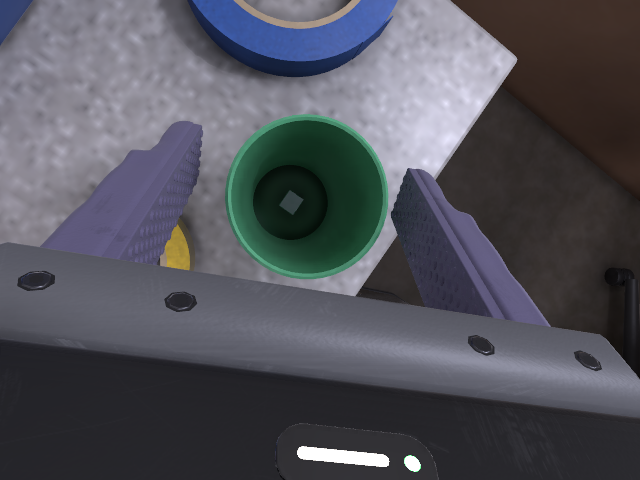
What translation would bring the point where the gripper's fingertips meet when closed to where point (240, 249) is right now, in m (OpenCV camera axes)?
(-0.035, 0.033, 0.051)

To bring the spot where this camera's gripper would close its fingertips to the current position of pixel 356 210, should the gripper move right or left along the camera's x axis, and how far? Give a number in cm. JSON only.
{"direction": "right", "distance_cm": 2.3}

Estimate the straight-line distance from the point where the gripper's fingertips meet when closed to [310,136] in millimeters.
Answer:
17

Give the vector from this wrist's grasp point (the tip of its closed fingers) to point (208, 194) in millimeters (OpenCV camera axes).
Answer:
(-51, 4, 47)

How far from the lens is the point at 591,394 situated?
71mm

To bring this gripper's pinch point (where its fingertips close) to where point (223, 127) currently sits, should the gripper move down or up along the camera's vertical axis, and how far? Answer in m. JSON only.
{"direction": "up", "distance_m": 0.031}

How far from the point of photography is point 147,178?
0.397 feet

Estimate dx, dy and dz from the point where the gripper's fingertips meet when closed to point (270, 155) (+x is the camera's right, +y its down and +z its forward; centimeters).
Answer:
(-1.5, -0.9, 0.9)

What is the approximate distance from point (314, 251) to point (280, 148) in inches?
1.84

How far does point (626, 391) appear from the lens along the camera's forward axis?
2.91 inches

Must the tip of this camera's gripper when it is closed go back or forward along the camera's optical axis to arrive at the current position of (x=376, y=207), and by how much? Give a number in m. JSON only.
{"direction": "back", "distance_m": 0.021}

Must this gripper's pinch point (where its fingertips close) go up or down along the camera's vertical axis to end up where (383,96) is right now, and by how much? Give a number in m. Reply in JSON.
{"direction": "up", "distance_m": 0.051}

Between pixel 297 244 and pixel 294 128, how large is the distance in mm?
73

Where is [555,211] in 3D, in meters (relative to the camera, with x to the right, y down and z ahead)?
(0.635, -0.077, 1.186)

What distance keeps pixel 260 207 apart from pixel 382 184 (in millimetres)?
94

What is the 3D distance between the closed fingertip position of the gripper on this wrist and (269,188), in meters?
0.053

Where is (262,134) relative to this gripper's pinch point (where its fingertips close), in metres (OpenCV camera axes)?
(-0.012, -0.008, -0.035)

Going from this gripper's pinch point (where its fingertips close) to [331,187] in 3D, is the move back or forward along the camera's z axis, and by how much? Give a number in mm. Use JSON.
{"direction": "forward", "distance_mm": 40}

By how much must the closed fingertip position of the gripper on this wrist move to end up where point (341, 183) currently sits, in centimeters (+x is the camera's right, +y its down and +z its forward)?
(1.7, 0.2, 2.0)

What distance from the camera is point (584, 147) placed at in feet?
3.789
